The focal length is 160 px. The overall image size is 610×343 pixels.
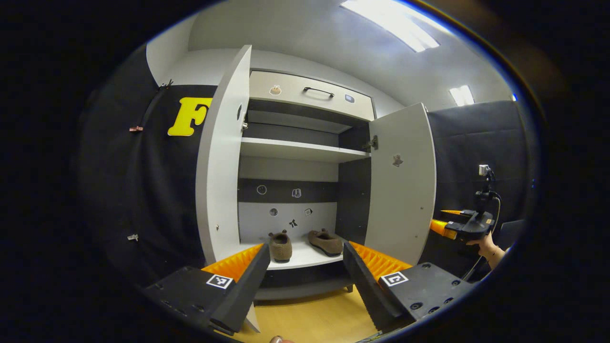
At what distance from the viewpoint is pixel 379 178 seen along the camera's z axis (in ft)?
1.670

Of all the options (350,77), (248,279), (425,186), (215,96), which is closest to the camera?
(248,279)

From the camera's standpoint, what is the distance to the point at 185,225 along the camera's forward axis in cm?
63.3

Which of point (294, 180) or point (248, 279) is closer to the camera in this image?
point (248, 279)

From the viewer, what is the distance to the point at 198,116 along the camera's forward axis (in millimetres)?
686

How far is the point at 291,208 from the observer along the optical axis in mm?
714

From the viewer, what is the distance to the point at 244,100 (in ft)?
1.119

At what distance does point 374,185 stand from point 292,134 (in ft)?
1.588

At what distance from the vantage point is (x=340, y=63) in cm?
117.1

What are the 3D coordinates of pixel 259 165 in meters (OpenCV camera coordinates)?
(-0.214, -0.045, 0.680)

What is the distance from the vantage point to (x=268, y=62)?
37.95 inches

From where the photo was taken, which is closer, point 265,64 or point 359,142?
point 359,142

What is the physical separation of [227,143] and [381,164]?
0.494 meters

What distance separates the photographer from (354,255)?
11.0 cm

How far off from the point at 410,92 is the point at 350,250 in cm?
232.5

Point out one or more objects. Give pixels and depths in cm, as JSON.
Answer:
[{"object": "dark handle", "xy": [318, 91], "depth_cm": 49.8}, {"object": "white shoe cabinet", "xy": [300, 152], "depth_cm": 57.6}]

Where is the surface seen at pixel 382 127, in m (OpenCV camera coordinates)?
(0.292, -0.198, 0.498)

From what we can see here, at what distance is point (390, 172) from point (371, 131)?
0.708 ft
